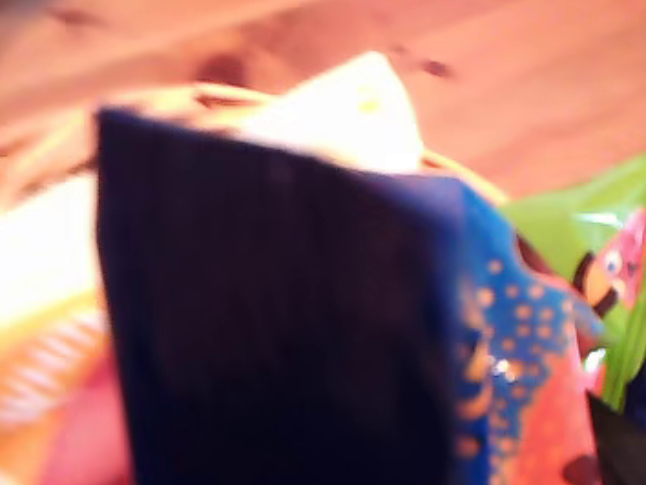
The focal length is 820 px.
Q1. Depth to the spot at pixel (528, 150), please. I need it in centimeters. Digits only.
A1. 39.4

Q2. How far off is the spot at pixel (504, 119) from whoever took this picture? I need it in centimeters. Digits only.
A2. 40.4

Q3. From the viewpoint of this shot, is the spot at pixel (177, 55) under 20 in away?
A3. Yes

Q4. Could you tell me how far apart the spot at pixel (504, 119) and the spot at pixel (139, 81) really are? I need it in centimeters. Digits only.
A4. 17.3

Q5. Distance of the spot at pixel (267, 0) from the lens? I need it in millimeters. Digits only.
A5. 427

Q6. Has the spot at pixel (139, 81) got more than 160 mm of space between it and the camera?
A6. Yes

